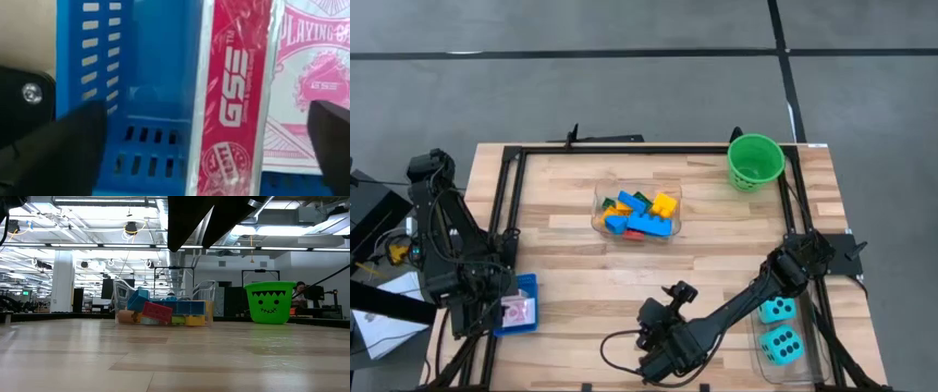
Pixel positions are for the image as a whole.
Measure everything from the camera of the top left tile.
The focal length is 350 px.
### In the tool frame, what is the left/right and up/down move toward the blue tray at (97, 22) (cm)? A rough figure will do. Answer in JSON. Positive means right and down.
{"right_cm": -4, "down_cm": -2}

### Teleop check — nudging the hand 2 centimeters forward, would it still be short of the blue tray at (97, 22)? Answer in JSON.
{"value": true}

